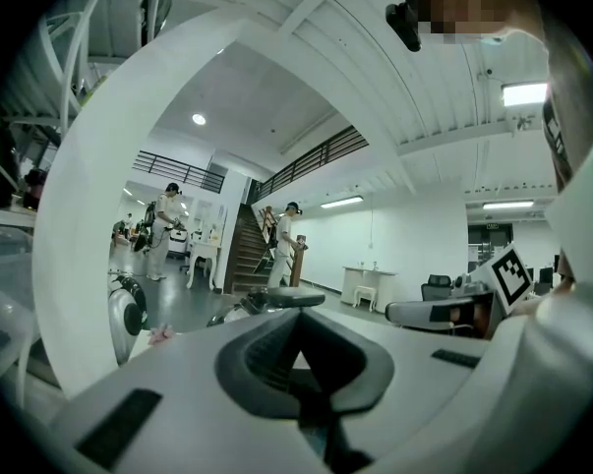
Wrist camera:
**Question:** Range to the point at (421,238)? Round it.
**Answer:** Roughly 232 cm from the viewpoint.

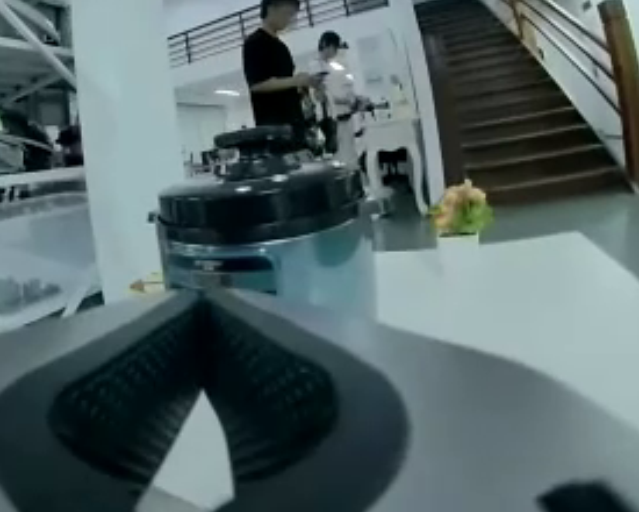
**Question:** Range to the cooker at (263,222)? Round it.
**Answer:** Roughly 31 cm from the viewpoint.

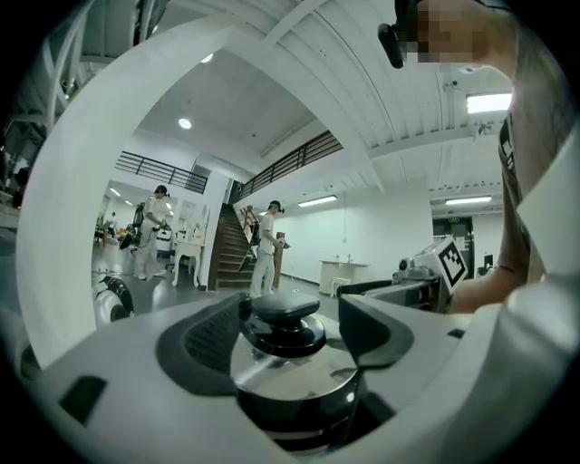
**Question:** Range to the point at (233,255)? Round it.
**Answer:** Roughly 314 cm from the viewpoint.

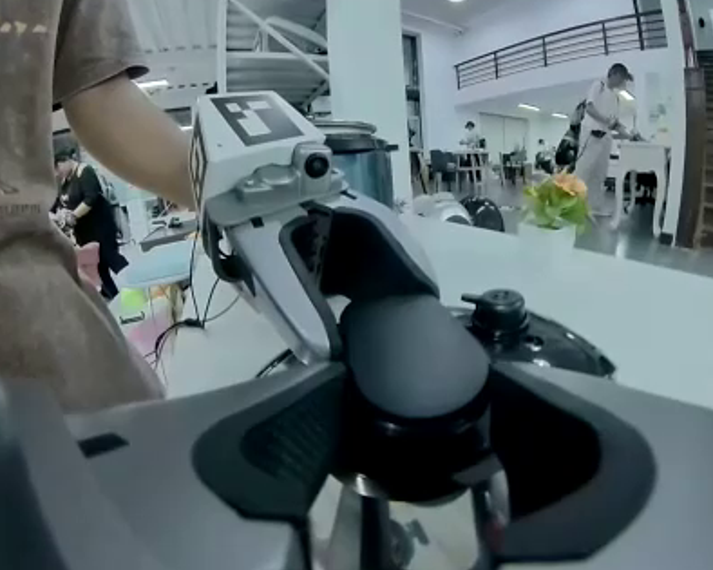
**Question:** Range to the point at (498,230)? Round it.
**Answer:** Roughly 141 cm from the viewpoint.

